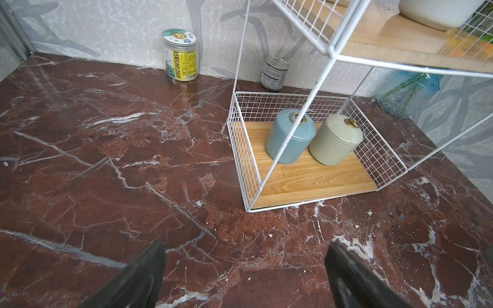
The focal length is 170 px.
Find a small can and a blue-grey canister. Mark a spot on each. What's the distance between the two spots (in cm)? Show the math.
Small can: at (274, 72), depth ≈ 48.6 cm
Blue-grey canister: at (305, 132), depth ≈ 29.7 cm
Offset in the image plane ≈ 18.0 cm
Depth offset = 48.6 − 29.7 = 18.9 cm
Straight-line distance = √(offset in the image plane² + depth offset²) = √(18.0² + 18.9²) = 26.1 cm
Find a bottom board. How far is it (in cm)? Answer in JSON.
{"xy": [302, 181], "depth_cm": 33.7}
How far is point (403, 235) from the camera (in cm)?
33.2
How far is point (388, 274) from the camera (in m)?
0.28
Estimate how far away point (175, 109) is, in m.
0.39
